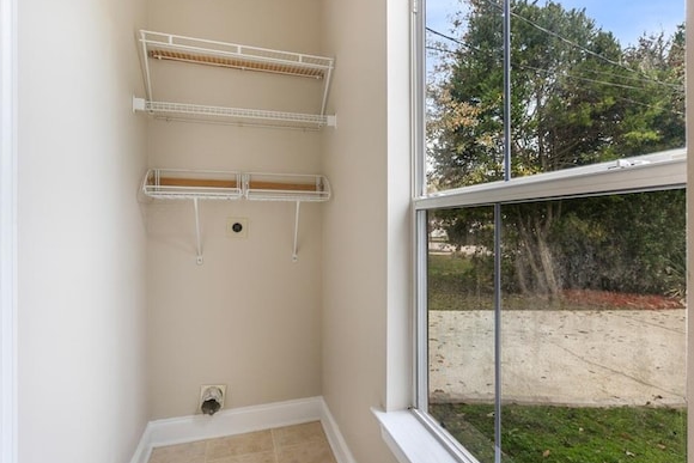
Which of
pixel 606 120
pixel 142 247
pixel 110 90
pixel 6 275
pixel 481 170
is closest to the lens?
pixel 606 120

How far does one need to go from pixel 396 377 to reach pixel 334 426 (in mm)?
863

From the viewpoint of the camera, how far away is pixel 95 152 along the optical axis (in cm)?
126

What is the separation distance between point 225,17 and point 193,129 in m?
0.69

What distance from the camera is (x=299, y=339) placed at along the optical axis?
86.6 inches

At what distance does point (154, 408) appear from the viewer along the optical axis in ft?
6.49

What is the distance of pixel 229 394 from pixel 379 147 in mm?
1673

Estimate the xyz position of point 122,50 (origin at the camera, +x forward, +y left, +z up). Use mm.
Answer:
(1549, 967, 781)

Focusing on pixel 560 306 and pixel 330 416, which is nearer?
pixel 560 306

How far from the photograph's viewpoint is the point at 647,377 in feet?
1.95

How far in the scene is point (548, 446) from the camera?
0.78 metres

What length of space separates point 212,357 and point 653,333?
6.69ft

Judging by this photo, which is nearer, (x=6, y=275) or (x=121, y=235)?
(x=6, y=275)

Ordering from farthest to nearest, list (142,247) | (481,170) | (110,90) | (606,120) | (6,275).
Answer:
(142,247) > (110,90) > (481,170) > (6,275) > (606,120)

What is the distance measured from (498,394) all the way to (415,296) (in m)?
0.43

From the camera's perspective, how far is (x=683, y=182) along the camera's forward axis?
1.68 ft

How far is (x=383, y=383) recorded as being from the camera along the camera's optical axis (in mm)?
1291

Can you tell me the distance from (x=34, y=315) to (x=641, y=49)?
1425 millimetres

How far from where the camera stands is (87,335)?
119cm

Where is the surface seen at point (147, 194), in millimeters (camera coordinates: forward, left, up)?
(1766, 979, 183)

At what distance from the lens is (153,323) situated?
197 centimetres

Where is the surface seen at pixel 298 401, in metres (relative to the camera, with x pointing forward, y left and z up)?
(2.18, 0.29, -1.04)

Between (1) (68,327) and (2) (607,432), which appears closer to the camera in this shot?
(2) (607,432)
